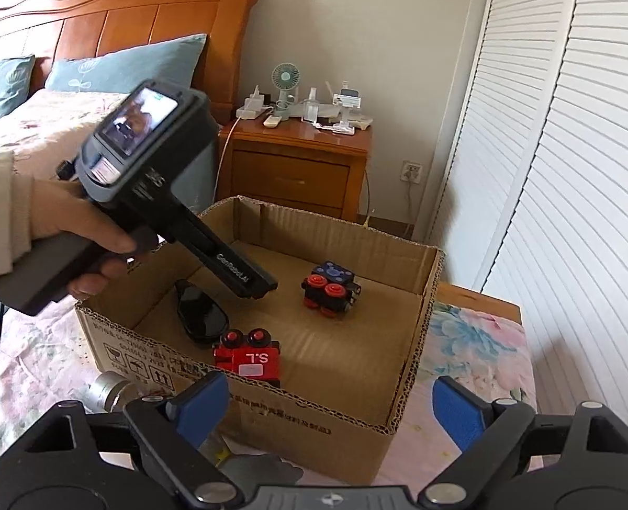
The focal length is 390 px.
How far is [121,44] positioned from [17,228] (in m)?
1.46

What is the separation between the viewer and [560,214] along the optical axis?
533 millimetres

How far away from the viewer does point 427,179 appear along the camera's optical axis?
1566mm

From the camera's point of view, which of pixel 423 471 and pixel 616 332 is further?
pixel 616 332

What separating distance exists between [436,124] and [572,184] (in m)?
1.03

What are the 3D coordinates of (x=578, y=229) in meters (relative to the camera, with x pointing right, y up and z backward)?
(0.382, 0.045, -0.473)

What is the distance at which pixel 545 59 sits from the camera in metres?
0.65

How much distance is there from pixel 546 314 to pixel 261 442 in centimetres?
48.9

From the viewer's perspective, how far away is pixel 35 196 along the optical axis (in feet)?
0.63

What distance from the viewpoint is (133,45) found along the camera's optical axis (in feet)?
4.08

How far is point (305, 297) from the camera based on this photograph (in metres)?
0.39

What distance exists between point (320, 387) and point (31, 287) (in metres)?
0.23

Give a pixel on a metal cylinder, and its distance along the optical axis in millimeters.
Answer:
[110,392], 243 millimeters

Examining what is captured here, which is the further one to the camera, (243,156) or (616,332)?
(243,156)

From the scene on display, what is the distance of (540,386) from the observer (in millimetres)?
489

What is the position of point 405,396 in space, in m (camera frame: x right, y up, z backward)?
(0.057, -0.087, -0.227)

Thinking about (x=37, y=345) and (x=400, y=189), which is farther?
(x=400, y=189)

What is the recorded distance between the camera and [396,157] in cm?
153.8

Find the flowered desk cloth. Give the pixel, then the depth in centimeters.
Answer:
(31, 376), 28.2 centimeters
